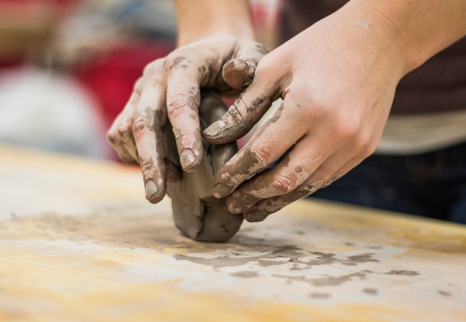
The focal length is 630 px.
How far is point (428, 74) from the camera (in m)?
0.63
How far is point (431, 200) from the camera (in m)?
0.69
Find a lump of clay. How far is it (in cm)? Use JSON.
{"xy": [199, 182], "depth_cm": 49.7}
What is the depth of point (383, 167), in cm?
68.9
